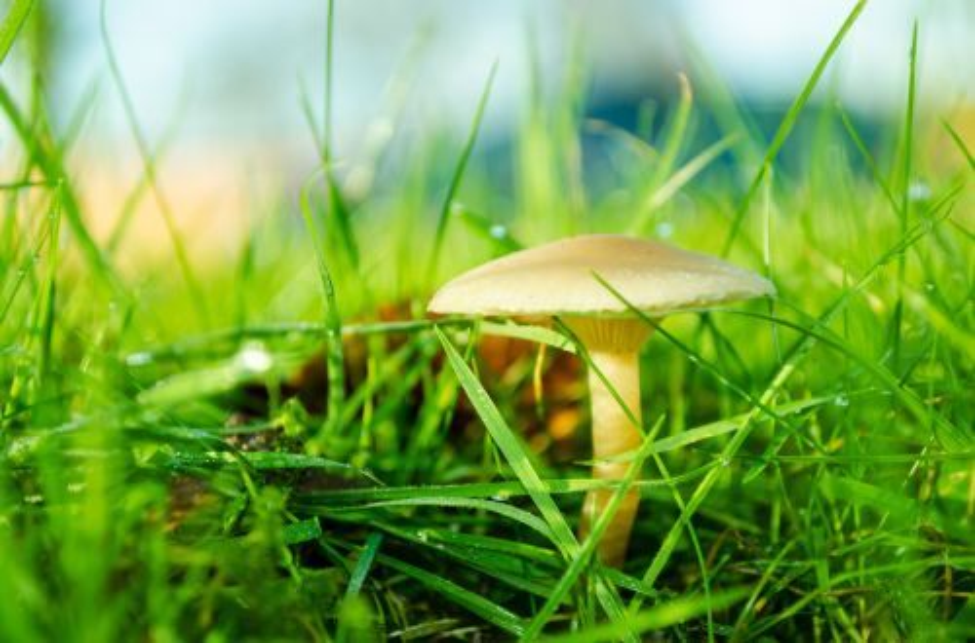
nearest to cam (the mushroom stem|the curved grass blade at [459, 595]) - the curved grass blade
est. distance the tan mushroom cap at [584, 289] to the blade of grass at [905, 197] - 4.9 cm
estimated width of the mushroom stem - 0.7 cm
the tan mushroom cap at [584, 289] span - 4.3 cm
Euclidean the wet grass blade at [511, 449]–the mushroom stem at [613, 421] - 3.4 cm
the mushroom stem major axis length - 3.6 cm
